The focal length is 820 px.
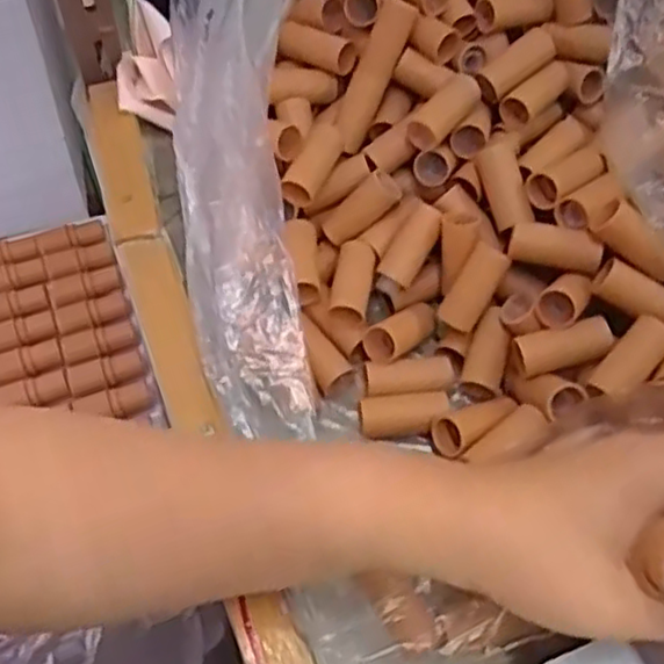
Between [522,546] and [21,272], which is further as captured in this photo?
[21,272]

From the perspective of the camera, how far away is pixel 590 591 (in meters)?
0.280

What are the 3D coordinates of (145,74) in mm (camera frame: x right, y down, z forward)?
(-121, -168, 527)

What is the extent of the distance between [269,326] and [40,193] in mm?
465

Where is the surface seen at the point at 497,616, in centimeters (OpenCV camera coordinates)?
(6.9, 11.9, 34.6)

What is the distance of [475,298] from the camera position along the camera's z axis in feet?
1.399

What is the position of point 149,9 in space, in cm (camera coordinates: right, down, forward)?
(-11.6, -20.5, 51.3)

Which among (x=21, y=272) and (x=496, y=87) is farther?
(x=21, y=272)

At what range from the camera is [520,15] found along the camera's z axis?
0.477 m

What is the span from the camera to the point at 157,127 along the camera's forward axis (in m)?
0.541

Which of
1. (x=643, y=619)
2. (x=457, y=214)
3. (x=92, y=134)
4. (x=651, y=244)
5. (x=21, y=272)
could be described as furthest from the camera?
(x=21, y=272)

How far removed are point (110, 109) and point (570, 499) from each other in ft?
1.252

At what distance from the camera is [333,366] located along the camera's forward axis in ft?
1.417

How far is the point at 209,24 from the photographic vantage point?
401 mm

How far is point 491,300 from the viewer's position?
16.85 inches

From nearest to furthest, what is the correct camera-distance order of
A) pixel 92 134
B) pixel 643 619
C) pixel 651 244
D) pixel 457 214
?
1. pixel 643 619
2. pixel 651 244
3. pixel 457 214
4. pixel 92 134

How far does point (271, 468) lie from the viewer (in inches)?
12.48

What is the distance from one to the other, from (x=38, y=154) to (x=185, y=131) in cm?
39.8

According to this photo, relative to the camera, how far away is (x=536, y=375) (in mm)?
404

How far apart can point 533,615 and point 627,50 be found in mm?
316

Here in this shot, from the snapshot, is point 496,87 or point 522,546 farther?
point 496,87

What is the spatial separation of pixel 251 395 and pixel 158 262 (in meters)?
0.114

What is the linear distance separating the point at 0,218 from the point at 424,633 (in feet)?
1.984
